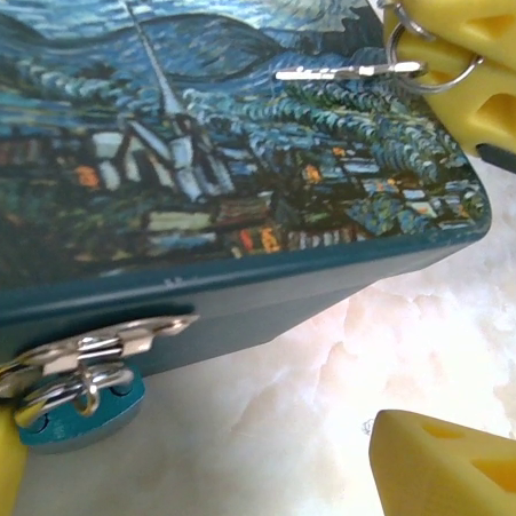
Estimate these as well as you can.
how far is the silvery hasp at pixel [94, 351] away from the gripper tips The fingertips are 0.040 metres from the silvery hasp at pixel [94, 351].
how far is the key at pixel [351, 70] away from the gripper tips The fingertips are 0.078 metres from the key at pixel [351, 70].
